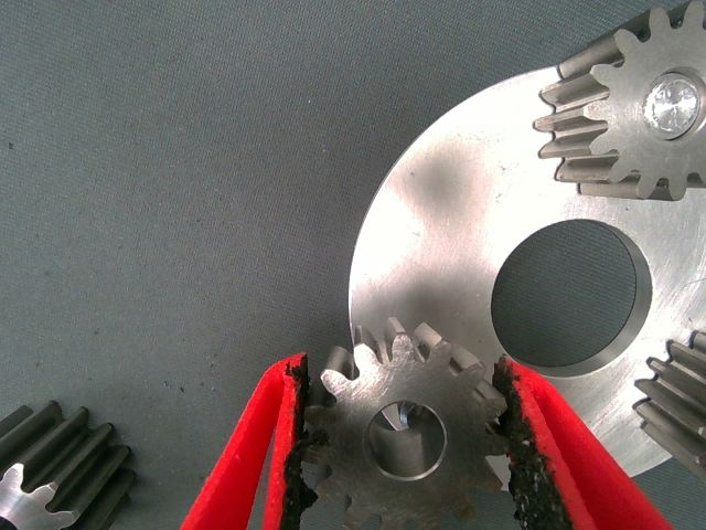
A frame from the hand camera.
Q1. What depth would a depth sensor at the camera report for point (404, 378), in cm?
A1. 7.9 centimetres

Q2. Who's closer to the camera, point (357, 400) or the plate located at (440, 242)?
A2. Point (357, 400)

Q3. Please report the distance between the lens and point (178, 239). Report lengths in cm.
A3. 12.9 centimetres

Q4. which of point (457, 84) and point (672, 114) does the camera see from farther away
A4. Point (457, 84)

Q5. Report the point-to-point distance between point (427, 197) and the plate located at (440, 242). Report lengths in cm.
A5. 1.4 centimetres

Q6. what's the real distance point (178, 239) to point (357, 400)
Report lengths in cm.
A6. 8.1 centimetres

Q7. Need depth of point (120, 497) from the camera. Report lengths in cm.
A7. 13.8 centimetres

